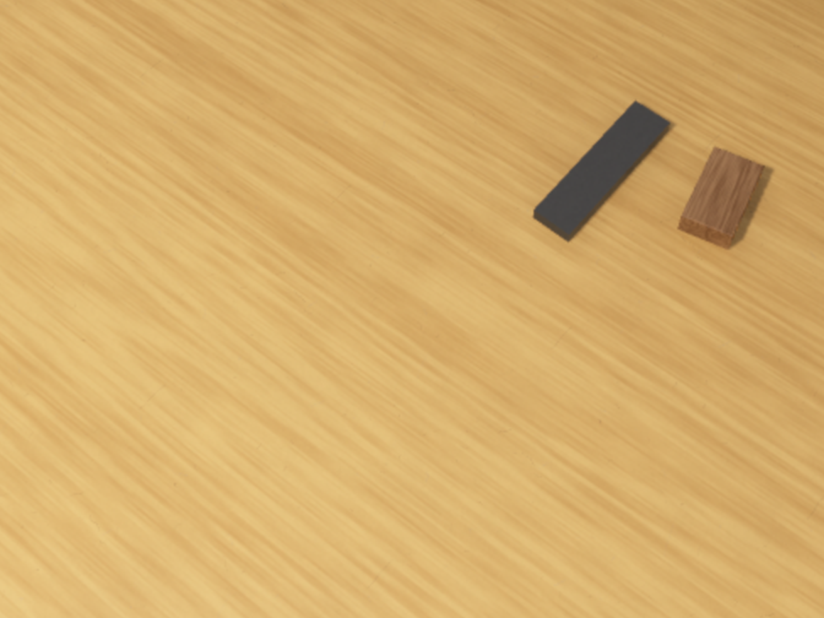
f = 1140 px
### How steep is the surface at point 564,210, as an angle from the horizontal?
about 0°

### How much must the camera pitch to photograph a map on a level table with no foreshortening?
about 26°

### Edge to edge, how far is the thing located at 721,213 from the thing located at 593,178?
about 3.8 cm

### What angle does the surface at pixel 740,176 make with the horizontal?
about 0°

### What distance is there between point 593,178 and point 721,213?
about 9.3 cm

